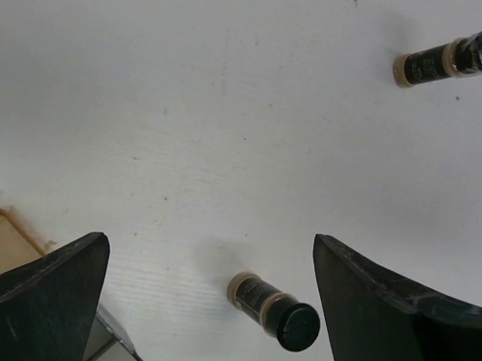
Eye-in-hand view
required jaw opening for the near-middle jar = 3.5 centimeters
